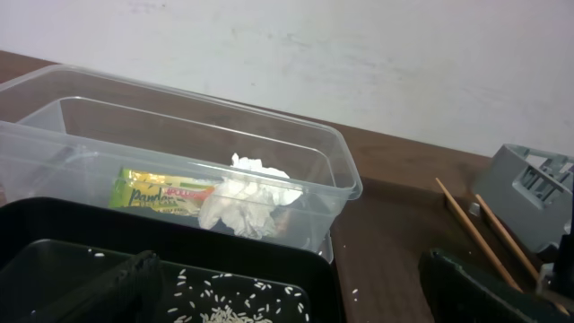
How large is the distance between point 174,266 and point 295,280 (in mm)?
110

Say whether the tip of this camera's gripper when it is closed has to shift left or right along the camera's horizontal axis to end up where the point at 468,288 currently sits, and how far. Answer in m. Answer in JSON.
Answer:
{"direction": "right", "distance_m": 0.043}

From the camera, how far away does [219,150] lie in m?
0.367

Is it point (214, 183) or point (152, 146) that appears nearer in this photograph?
point (214, 183)

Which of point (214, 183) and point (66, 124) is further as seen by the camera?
point (66, 124)

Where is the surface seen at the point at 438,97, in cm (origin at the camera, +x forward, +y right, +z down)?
(62.4, 32.1, -14.0)

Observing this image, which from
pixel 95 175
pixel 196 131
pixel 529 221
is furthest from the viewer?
pixel 529 221

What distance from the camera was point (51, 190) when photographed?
0.244 metres

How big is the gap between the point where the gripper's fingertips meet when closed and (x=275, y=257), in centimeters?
17.7

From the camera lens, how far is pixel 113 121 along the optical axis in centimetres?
34.0

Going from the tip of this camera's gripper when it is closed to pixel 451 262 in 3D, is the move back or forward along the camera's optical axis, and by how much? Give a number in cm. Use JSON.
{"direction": "back", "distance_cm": 1.7}

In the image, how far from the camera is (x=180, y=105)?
336 millimetres

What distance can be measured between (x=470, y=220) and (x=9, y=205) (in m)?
0.554

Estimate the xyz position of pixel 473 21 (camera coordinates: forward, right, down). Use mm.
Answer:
(545, 348, -267)

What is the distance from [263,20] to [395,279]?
0.462 metres

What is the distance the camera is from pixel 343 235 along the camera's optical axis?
352 mm

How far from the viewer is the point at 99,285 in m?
0.069

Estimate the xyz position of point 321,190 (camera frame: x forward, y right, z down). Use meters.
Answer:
(0.249, 0.028, 0.024)

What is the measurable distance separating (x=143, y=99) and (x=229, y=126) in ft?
0.327

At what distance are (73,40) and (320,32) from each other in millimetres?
446

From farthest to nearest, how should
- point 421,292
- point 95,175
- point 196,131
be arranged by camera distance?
point 196,131 > point 421,292 > point 95,175

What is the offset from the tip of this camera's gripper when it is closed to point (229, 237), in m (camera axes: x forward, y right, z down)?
(0.160, -0.052, 0.032)

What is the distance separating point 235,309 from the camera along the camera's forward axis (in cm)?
24.1

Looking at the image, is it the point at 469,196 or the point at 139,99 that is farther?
the point at 469,196

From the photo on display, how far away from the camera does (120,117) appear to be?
339 millimetres

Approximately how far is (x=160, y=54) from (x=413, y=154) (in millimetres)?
541

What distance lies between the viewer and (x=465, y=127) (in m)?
0.669
